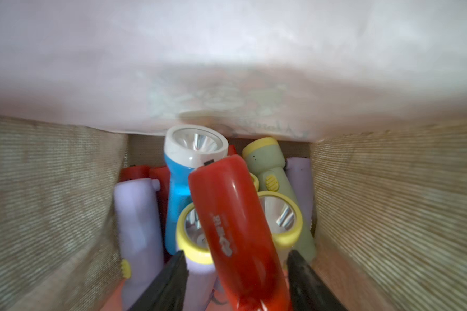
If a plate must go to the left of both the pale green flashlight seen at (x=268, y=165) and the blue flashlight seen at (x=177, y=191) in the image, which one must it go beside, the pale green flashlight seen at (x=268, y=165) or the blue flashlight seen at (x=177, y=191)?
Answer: The blue flashlight.
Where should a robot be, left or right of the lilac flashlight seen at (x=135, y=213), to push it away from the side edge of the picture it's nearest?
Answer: Left.
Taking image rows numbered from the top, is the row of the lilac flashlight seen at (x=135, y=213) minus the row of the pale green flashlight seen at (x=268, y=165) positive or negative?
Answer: Positive.
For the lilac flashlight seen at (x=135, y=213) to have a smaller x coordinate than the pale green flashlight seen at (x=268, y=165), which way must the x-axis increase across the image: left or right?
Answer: Right.
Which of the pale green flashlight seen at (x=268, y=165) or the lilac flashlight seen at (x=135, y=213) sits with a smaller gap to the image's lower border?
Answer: The lilac flashlight.
